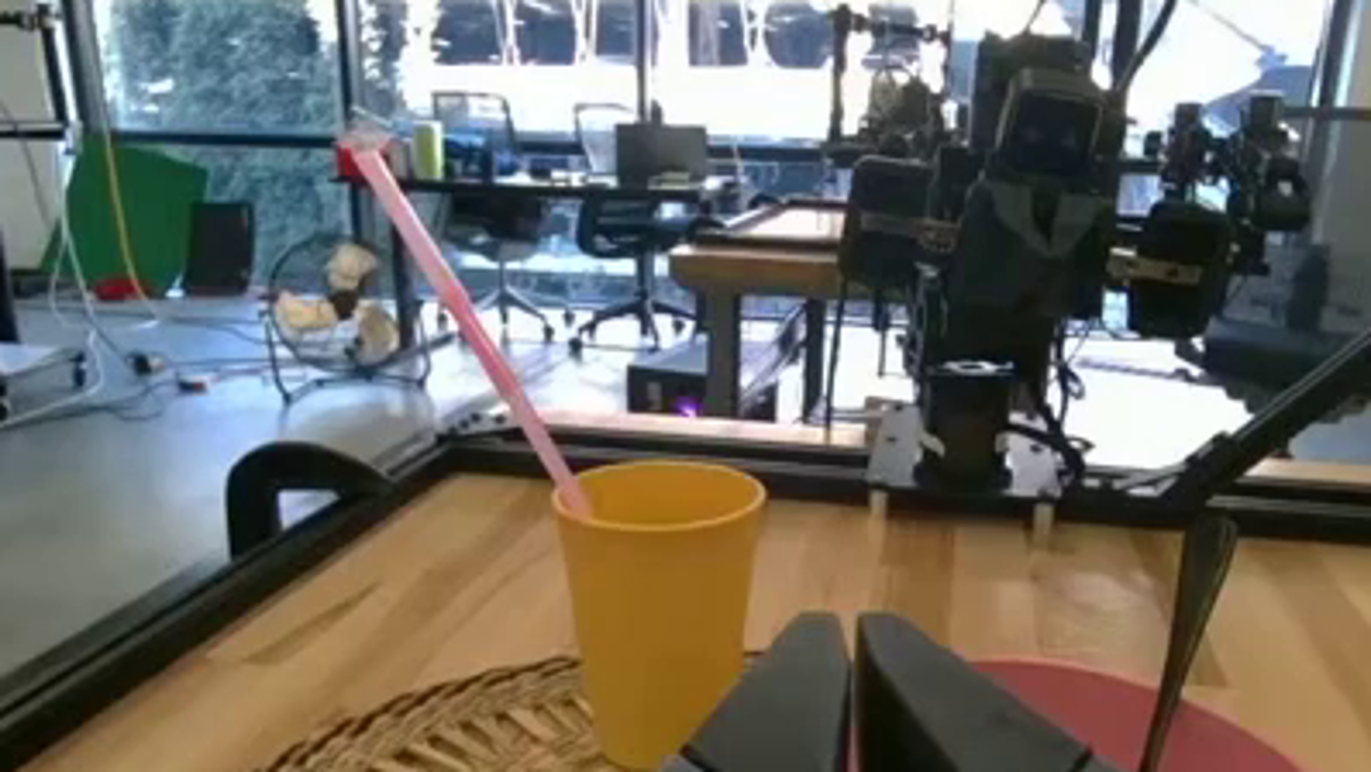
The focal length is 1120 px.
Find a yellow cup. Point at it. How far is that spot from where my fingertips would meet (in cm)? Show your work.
Where the fingertips would meet: pixel (856, 671), depth ~ 11.0 cm
Yellow cup: pixel (663, 546), depth ~ 38.8 cm
Ahead = object depth - fingertip depth = 38.8 - 11.0 = 27.8 cm
Right of the fingertips ~ -4.1 cm
Down from the fingertips ~ 0.5 cm
Total distance = sqrt(ahead**2 + right**2 + down**2) = sqrt(27.8**2 + (-4.1)**2 + 0.5**2) = 28.1 cm
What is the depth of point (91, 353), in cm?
457.2
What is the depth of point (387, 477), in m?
0.716
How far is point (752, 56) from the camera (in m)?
4.311
